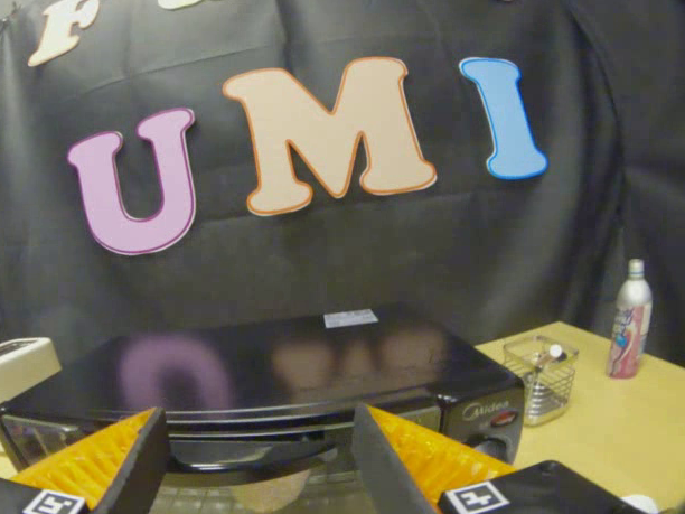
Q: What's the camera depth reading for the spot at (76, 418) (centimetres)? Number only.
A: 14.6
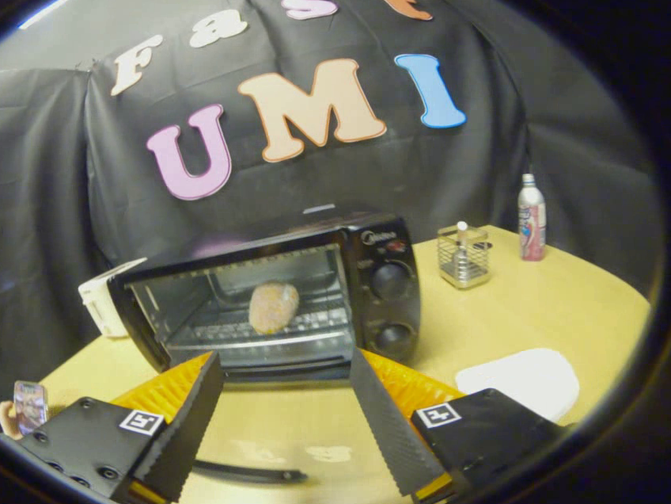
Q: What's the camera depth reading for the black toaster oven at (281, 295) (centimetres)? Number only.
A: 29.3
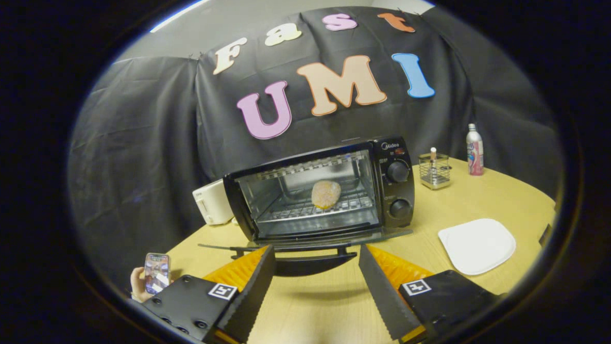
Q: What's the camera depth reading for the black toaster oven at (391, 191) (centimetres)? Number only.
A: 24.7
